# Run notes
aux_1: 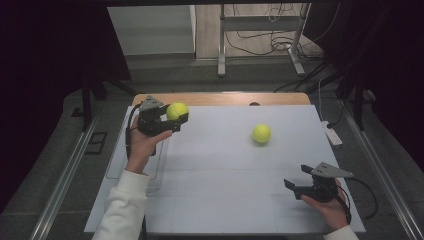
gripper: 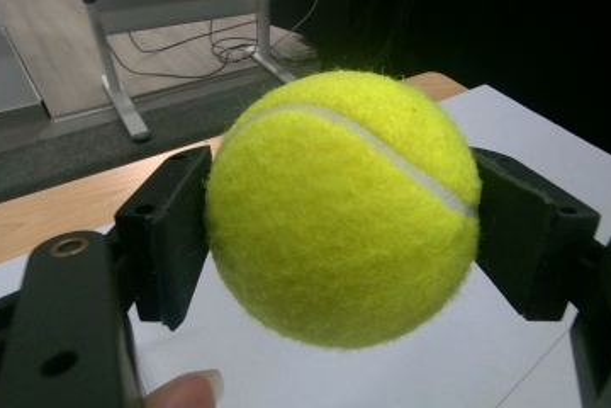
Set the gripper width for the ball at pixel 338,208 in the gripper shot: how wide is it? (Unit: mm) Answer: It measures about 67 mm.
